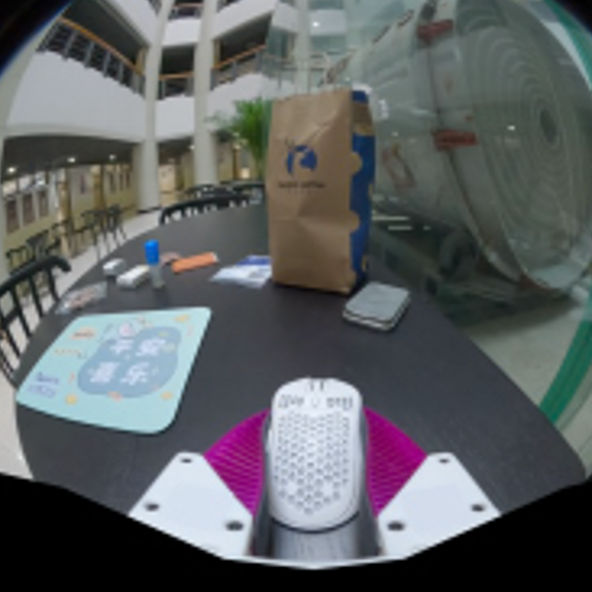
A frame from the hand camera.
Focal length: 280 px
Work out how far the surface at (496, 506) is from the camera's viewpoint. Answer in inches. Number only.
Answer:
4.1
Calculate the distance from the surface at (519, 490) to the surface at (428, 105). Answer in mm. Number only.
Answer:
1468
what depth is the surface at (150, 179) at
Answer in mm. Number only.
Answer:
6516
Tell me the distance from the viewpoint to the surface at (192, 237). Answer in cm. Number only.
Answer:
81.7
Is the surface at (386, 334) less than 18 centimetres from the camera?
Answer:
No.
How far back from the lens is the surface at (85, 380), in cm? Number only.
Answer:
24.1
